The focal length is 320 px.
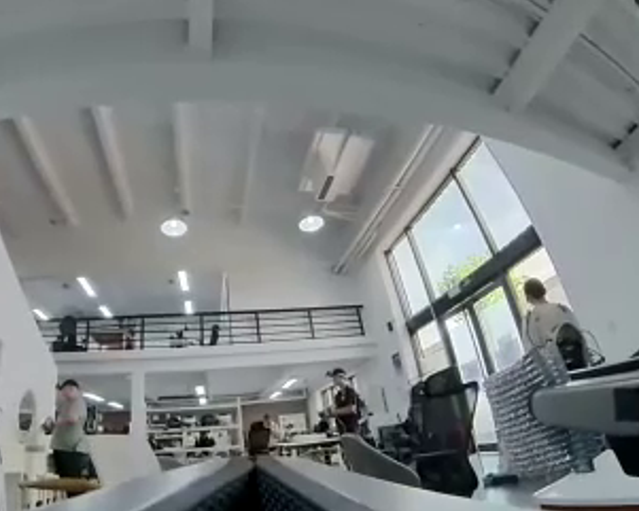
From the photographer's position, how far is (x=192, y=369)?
207.15 inches

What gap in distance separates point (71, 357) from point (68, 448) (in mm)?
2906

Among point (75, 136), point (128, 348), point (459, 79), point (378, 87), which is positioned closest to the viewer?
point (378, 87)

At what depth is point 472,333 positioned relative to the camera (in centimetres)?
477.2

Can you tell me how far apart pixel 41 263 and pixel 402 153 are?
23.271 feet

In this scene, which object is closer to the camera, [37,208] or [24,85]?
[24,85]

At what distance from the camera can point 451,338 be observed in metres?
5.215

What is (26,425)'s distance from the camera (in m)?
2.408

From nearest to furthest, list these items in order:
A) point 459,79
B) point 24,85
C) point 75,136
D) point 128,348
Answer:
1. point 24,85
2. point 459,79
3. point 75,136
4. point 128,348

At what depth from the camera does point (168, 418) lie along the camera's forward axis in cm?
491.3

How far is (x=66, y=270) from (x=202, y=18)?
623.3 centimetres

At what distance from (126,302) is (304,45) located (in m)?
5.919

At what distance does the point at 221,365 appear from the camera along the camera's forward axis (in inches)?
215.28

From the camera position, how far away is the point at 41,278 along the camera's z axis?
4.916 meters

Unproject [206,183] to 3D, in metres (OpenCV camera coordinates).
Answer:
(-2.064, -1.406, 5.758)

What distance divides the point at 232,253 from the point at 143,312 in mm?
2231

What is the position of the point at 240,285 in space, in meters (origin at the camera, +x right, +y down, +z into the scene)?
(-1.592, 0.597, 6.389)

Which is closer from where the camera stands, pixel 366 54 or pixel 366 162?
pixel 366 54

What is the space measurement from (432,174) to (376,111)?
143.41 inches

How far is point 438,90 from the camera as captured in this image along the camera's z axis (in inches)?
66.65

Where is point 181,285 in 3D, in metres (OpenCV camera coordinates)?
(-2.762, 0.566, 6.019)

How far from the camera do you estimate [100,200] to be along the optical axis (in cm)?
543.5

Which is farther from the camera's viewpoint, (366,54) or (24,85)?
(366,54)
